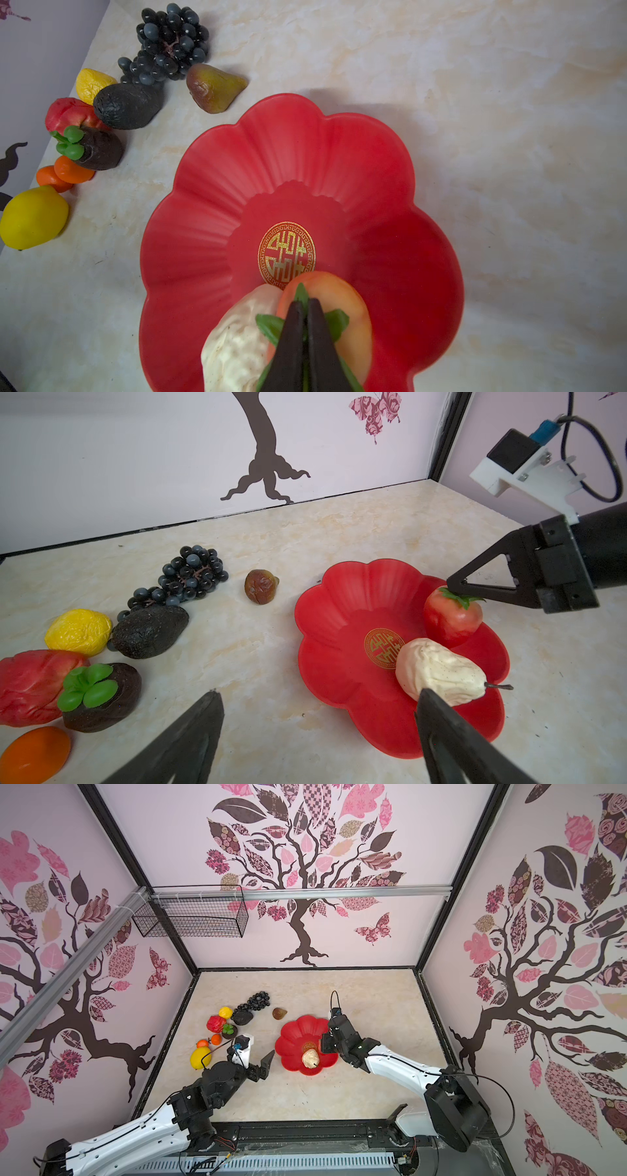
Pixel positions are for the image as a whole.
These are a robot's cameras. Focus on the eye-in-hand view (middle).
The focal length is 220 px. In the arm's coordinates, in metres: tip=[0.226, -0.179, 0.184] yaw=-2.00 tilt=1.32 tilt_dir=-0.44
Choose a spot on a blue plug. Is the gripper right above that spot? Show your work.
Blue plug: at (544, 427)
Where the gripper would land: (311, 781)
Offset right in the picture ≈ 0.199 m
Offset up in the picture ≈ 0.189 m
Picture right, in the arm's axes = (cos(yaw), sin(yaw)) = (cos(-2.00), sin(-2.00)) = (-0.416, -0.909)
Picture up, in the arm's axes = (-sin(yaw), cos(yaw)) = (0.909, -0.416)
Move = offset right × picture right + offset up × picture up = 0.199 × (-0.416, -0.909) + 0.189 × (0.909, -0.416) = (0.089, -0.260) m
Target = tip + move = (0.226, -0.179) + (0.089, -0.260) = (0.315, -0.439) m
Length of the move = √(0.089² + (-0.260)²) = 0.275 m
Lined up (within 0.02 m)? 0.275 ≥ 0.02, so no
